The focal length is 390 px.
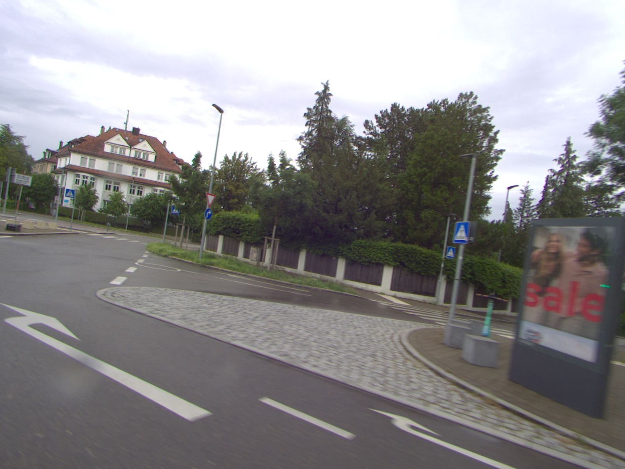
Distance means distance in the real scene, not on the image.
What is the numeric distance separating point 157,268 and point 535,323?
543 inches

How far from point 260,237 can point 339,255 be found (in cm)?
669

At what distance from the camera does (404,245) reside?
21.8 m

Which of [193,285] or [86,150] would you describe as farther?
[86,150]

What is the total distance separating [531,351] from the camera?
5855 mm

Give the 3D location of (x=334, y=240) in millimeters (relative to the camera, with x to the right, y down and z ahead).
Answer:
(1306, 353, 23160)

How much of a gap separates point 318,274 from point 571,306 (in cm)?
1905

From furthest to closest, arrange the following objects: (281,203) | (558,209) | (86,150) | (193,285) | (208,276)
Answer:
(86,150) > (558,209) > (281,203) > (208,276) > (193,285)

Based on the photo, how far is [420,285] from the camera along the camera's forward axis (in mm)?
22010

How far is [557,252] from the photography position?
5785 millimetres

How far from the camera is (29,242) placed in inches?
660

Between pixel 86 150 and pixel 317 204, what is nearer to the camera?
pixel 317 204

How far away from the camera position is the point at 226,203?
3472 cm

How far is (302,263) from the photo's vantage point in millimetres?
24835

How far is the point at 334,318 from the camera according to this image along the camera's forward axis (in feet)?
33.8

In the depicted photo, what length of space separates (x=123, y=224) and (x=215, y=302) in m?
59.3

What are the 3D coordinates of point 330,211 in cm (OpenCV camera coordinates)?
(107, -131, 2288)

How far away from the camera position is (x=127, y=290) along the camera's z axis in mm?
9311

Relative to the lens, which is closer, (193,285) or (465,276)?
(193,285)

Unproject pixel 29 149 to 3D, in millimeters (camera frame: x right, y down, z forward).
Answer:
(-58856, -16952, 79036)

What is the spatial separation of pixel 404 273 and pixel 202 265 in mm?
11082

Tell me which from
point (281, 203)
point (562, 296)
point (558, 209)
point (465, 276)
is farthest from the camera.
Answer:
point (558, 209)

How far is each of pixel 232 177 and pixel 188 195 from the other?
33.2ft
